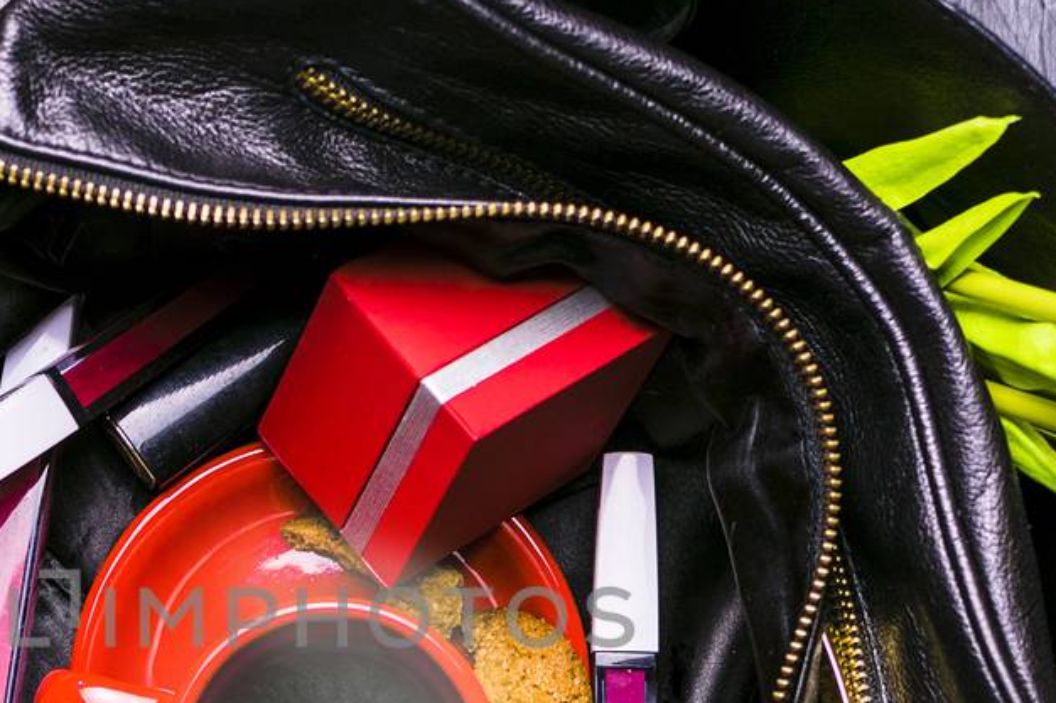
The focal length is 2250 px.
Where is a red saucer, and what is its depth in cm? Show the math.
Position in the image: (216, 587)
Opposite edges: (81, 631), (572, 619)
Size in pixels = sqrt((572 - 81)**2 + (631 - 619)**2) = 491 px
Actual size ~ 10.3 cm
Depth = focal length * actual size / size in pixels = 2250 * 10.3 / 491 = 47.2 cm
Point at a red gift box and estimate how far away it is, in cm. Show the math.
Position in the image: (449, 398)
Opposite edges: (280, 457), (653, 329)
Size in pixels = sqrt((653 - 280)**2 + (457 - 329)**2) = 394 px
Actual size ~ 7.6 cm
Depth = focal length * actual size / size in pixels = 2250 * 7.6 / 394 = 43.4 cm
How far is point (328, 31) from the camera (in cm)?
40.3
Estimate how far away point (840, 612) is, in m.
0.424
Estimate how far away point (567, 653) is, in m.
0.468
